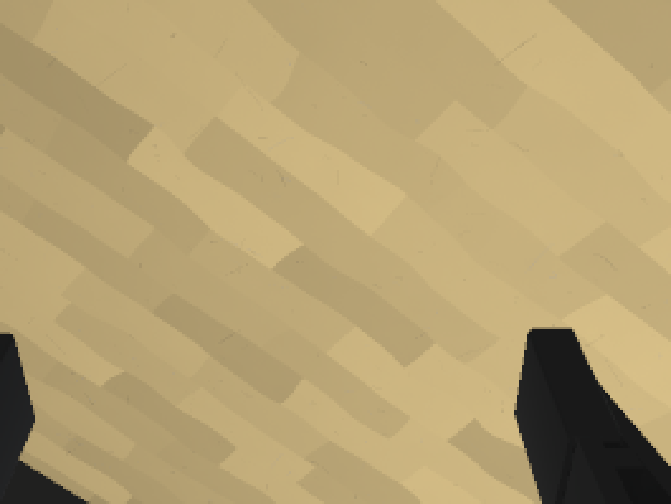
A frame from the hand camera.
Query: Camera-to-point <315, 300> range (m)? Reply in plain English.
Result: From the lens, point <315, 300> is about 0.359 m away.
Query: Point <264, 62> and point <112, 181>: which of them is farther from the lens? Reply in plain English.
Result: Out of point <264, 62> and point <112, 181>, the one further from the camera is point <112, 181>.
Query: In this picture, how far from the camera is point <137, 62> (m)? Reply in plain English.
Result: Measured from the camera, point <137, 62> is 0.303 m away.
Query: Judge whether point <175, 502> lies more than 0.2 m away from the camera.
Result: Yes.
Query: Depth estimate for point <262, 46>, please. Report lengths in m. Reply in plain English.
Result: Point <262, 46> is at a depth of 0.287 m.
